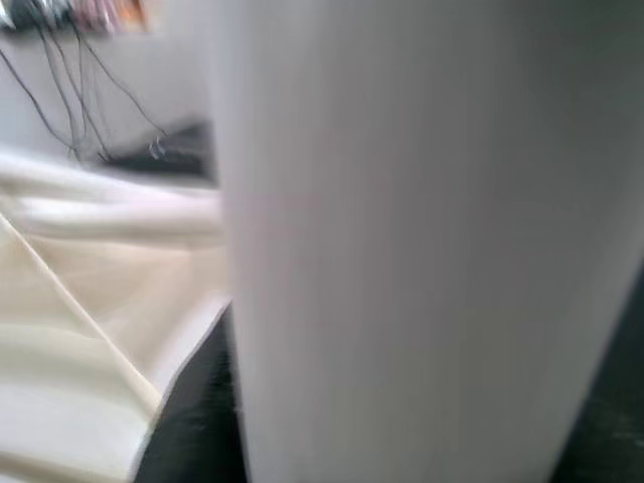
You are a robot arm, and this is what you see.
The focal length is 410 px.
- Depth ordering question: point x=324, y=115 in front of point x=490, y=256 relative to the camera? Write 1 for yes and 0 for no.
- 0
- Pick the nearer of point x=321, y=66 and point x=501, y=77.
- point x=501, y=77
- Let me know the depth of point x=453, y=162.
- about 4.5 cm
- In this image, is point x=547, y=376 over 10 cm away from the camera? Write 1 for yes and 0 for no.
- 0
- How far does point x=286, y=304 lie from the point of view of this shot?
- about 6.0 cm
